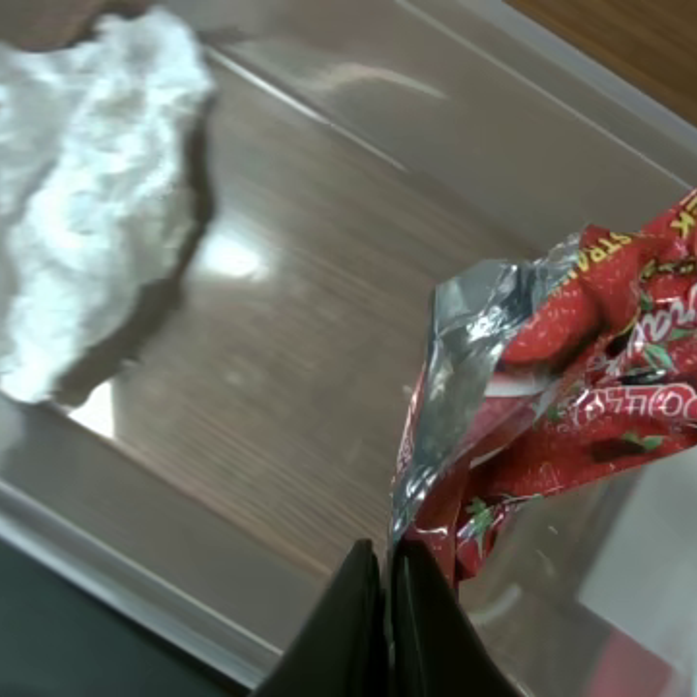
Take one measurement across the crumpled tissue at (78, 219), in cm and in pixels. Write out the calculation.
Physical size ≈ 14.2 cm
Endpoints: (75, 45), (82, 399)
Size in pixels = √((82 − 75)² + (399 − 45)²) = 354 px
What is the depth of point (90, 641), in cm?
22.8
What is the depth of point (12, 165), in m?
0.23
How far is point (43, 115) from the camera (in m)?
0.23
